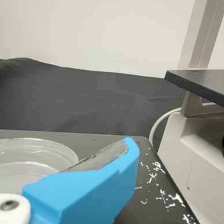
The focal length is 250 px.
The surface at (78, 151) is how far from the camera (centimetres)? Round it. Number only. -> 23
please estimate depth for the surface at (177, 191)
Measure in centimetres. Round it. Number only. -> 20
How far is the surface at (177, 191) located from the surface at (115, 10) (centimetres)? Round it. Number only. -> 82
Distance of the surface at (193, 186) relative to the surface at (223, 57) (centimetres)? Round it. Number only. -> 70
